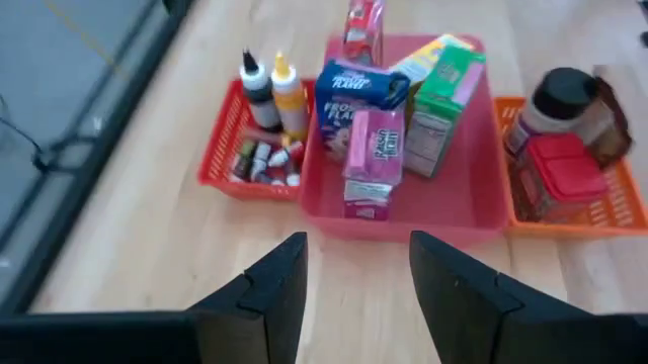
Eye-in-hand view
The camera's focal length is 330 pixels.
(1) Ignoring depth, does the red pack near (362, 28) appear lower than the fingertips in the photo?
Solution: no
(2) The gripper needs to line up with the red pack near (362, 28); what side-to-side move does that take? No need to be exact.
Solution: right: 24 mm
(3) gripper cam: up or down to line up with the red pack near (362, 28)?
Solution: up
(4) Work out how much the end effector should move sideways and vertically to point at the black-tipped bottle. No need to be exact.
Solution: left: 85 mm, then up: 37 mm
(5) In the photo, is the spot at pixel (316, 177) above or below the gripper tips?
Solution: above
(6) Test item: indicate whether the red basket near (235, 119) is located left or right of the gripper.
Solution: left
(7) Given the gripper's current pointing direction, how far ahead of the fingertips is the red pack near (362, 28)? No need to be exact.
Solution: approximately 256 mm
